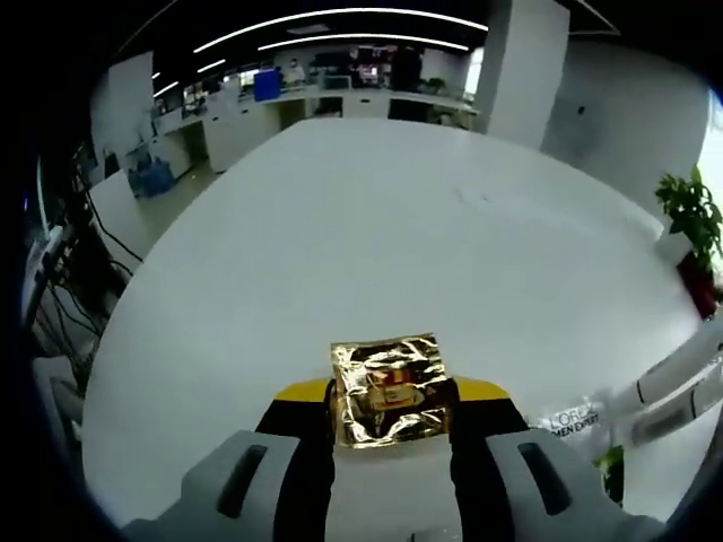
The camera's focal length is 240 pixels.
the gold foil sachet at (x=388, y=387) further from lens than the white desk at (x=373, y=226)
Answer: Nope
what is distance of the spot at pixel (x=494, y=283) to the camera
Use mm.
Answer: About 211mm
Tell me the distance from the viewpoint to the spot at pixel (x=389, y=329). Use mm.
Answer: About 173mm
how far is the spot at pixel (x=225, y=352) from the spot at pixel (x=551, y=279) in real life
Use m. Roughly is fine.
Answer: About 0.32m
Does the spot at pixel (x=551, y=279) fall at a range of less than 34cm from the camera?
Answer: Yep
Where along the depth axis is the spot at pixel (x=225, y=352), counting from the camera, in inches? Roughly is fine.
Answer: About 6in
